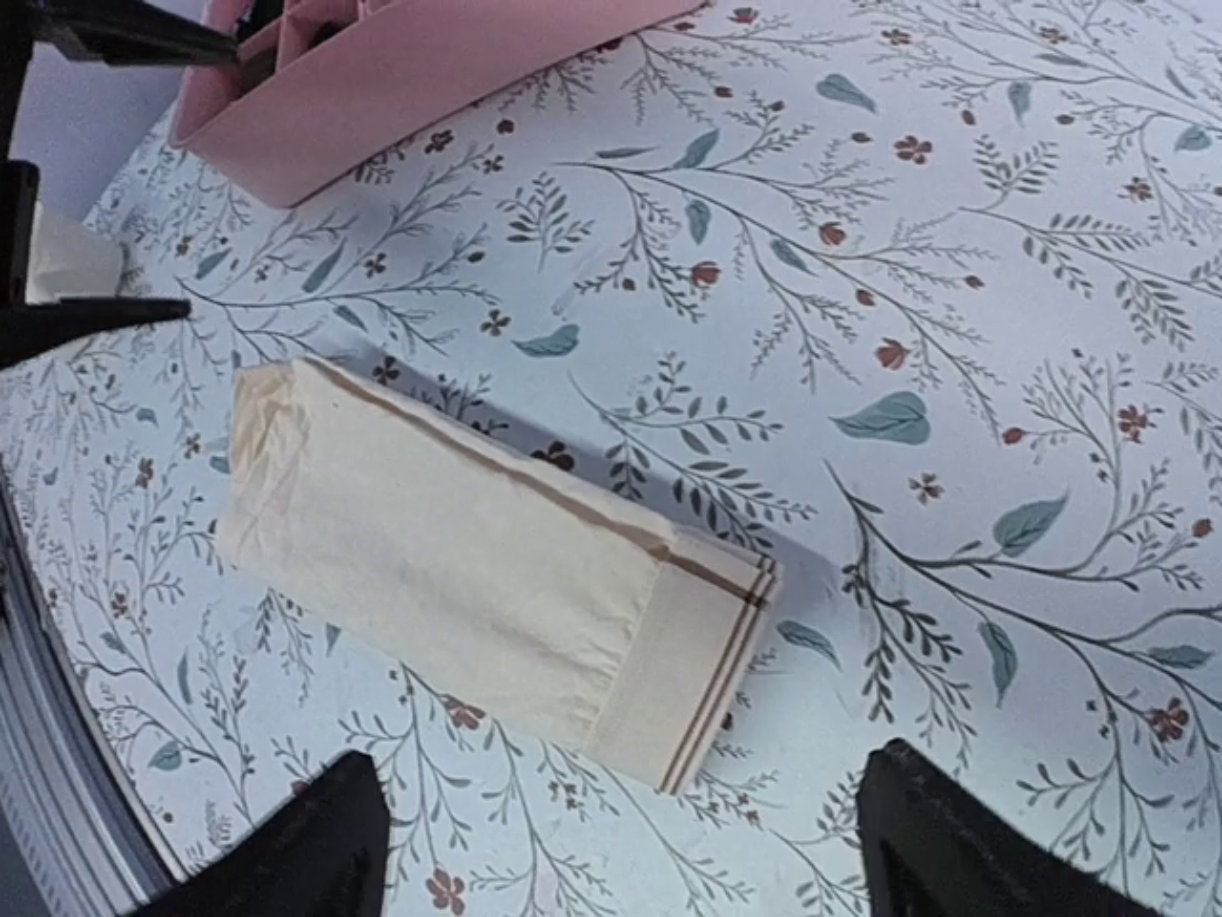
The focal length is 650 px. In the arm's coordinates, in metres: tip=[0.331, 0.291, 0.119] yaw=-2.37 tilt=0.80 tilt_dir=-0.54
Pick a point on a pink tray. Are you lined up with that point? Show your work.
Pink tray: at (413, 62)
Where the gripper would land if it went straight down: (706, 726)
Gap right in the picture ≈ -0.114 m
Gap up in the picture ≈ 0.290 m
Picture right, in the arm's axes = (cos(yaw), sin(yaw)) = (cos(-2.37), sin(-2.37)) = (-0.717, -0.697)
Picture up, in the arm's axes = (-sin(yaw), cos(yaw)) = (0.697, -0.717)
Move = gap right · picture right + gap up · picture up = -0.114 · (-0.717, -0.697) + 0.290 · (0.697, -0.717) = (0.284, -0.128) m
Target = tip + move = (0.331, 0.291) + (0.284, -0.128) = (0.615, 0.163) m
Distance to move = √(0.284² + (-0.128)²) = 0.312 m
Lined up (within 0.02 m)? 0.312 ≥ 0.02, so no
